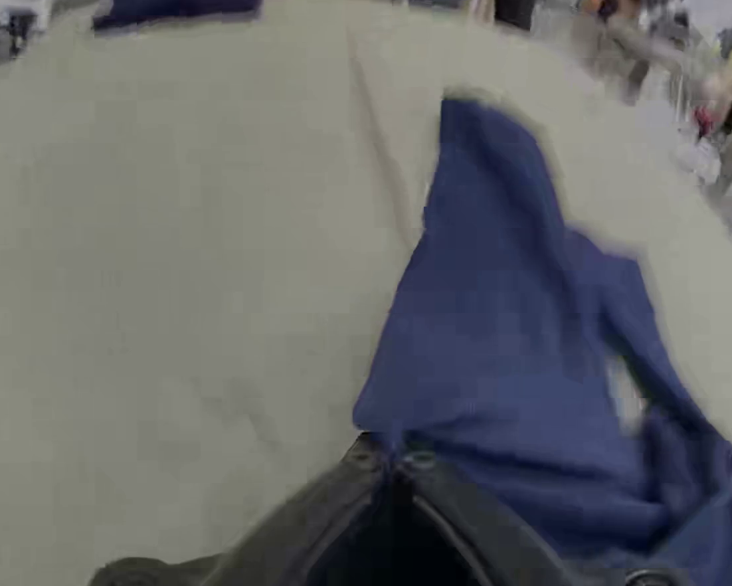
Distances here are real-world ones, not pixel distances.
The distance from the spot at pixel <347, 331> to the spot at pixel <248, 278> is 7.2 cm.
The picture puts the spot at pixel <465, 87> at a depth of 46.6 cm.
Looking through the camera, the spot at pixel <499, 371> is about 19.4 cm away.
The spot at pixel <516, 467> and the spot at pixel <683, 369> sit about 22.7 cm from each other.
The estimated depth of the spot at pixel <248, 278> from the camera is 23.6 cm.
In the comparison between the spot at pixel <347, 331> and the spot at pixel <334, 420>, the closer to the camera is the spot at pixel <334, 420>.
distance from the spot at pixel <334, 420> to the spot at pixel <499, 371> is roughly 9.3 cm
